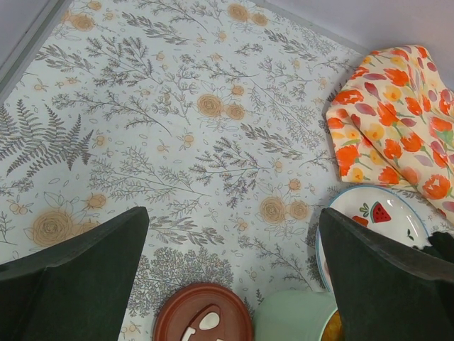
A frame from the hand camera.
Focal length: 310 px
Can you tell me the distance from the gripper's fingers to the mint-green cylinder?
0.203 m from the fingertips.
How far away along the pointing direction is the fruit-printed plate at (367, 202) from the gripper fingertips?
The fruit-printed plate: 0.191 m.
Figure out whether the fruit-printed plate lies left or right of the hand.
Pretty sure it's right.
